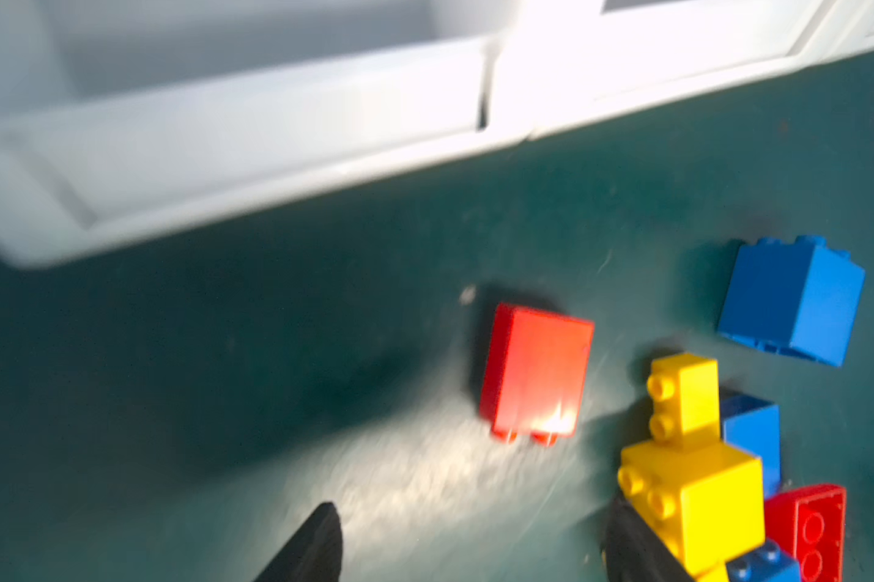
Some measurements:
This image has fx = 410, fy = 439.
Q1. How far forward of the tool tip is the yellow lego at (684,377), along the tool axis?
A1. around 6.3 centimetres

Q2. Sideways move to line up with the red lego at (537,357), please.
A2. right 2.3 centimetres

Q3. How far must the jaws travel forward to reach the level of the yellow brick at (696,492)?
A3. around 3.4 centimetres

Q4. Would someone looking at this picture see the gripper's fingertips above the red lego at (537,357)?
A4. no

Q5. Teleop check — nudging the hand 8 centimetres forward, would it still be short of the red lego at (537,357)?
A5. no

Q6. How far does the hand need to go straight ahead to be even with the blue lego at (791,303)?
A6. around 7.3 centimetres

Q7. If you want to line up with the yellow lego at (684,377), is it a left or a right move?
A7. right

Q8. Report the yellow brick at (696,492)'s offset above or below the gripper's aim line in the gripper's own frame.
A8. down 4.3 centimetres

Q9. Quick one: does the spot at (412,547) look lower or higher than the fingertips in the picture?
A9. lower

